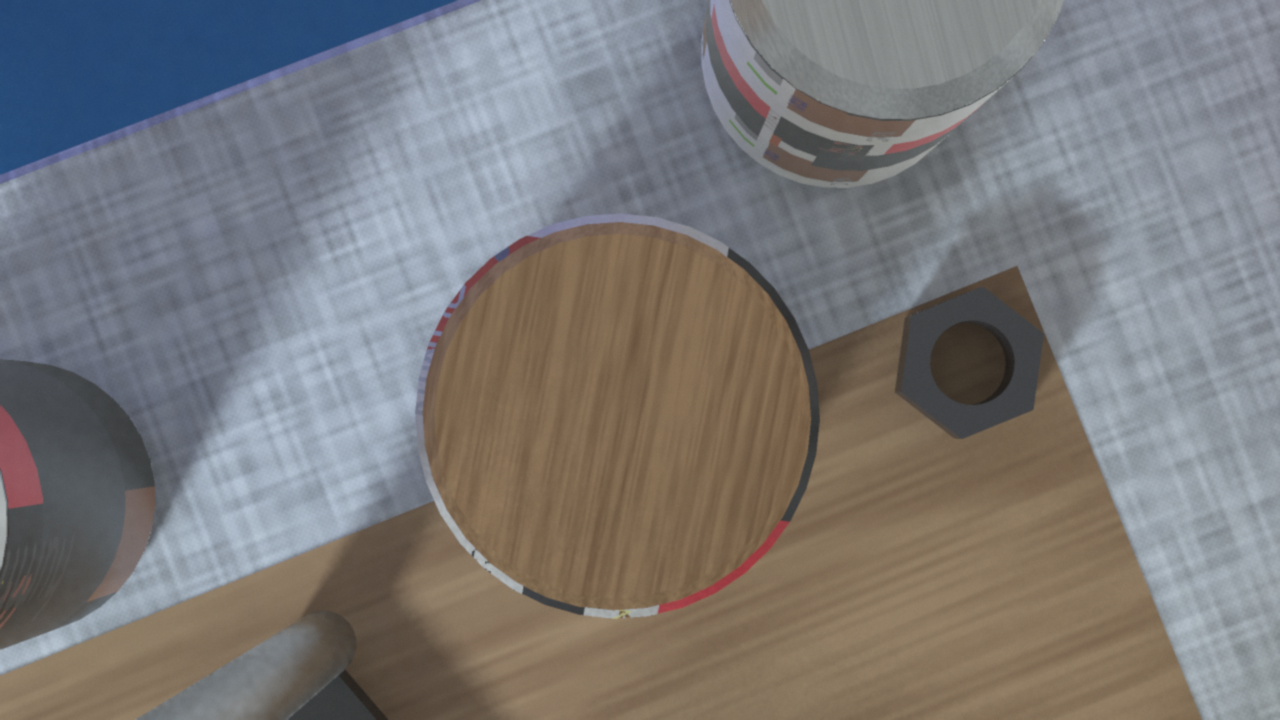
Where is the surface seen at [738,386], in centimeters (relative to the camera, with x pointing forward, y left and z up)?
(42.1, -1.5, -0.4)

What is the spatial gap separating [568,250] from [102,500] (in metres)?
0.111

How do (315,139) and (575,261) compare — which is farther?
(315,139)

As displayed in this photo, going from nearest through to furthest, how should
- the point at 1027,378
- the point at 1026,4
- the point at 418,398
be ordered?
the point at 1026,4 < the point at 418,398 < the point at 1027,378

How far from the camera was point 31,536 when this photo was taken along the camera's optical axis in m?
0.426

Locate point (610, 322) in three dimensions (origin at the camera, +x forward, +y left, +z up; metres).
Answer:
(0.421, 0.005, 0.006)

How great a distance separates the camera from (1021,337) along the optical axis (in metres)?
0.526

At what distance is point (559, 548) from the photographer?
1.381 feet

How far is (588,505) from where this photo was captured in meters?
0.421

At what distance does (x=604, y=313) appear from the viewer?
0.421m

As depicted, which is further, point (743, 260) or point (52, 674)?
point (52, 674)

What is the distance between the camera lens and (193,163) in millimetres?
540

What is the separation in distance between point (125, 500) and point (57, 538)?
0.189 feet

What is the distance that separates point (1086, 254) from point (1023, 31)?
13.9 centimetres

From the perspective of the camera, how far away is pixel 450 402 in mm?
421

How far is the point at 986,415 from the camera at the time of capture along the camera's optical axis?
0.525 m

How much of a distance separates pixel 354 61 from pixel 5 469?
0.503 ft

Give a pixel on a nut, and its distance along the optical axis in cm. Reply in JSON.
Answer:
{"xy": [1012, 342], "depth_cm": 52.6}
